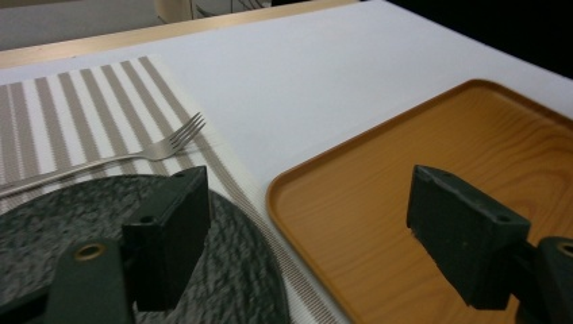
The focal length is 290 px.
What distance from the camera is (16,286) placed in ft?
0.546

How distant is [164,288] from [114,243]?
0.015 m

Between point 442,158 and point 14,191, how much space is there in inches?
14.81

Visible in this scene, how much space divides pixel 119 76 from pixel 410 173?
340 millimetres

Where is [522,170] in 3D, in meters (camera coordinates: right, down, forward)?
(0.240, 0.009, 0.294)

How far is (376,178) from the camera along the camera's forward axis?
26.7 cm

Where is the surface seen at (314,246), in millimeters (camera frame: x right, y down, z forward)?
(21, 62, 213)

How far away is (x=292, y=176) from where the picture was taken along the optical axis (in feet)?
0.829

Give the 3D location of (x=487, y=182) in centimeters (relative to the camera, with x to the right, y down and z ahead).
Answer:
(19.4, 2.1, 27.8)

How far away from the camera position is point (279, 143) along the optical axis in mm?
291

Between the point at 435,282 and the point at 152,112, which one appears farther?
the point at 152,112

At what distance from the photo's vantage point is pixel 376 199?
25.1 centimetres

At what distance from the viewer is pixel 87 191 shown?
0.205 metres

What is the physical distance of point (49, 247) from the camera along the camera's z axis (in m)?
0.182

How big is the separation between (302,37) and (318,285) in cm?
39.3

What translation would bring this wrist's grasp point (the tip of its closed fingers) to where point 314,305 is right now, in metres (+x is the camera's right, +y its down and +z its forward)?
(0.008, 0.087, 0.076)

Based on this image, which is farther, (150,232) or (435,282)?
(435,282)

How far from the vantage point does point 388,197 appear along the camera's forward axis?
0.829 feet

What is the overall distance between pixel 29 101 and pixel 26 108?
12mm

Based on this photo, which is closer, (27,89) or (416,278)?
(416,278)

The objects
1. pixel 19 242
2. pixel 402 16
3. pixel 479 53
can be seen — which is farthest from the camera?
pixel 402 16

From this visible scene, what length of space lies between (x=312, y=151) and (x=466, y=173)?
0.499 ft

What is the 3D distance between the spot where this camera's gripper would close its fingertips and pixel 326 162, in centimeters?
16.2

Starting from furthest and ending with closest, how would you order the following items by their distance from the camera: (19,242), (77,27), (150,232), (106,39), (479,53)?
(77,27), (479,53), (106,39), (19,242), (150,232)

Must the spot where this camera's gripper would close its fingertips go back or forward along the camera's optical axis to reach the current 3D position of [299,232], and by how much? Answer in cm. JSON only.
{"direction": "forward", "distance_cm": 10.7}

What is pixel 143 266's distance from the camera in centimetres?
6.6

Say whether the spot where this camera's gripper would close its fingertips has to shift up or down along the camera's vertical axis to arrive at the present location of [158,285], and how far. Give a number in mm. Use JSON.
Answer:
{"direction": "down", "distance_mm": 22}
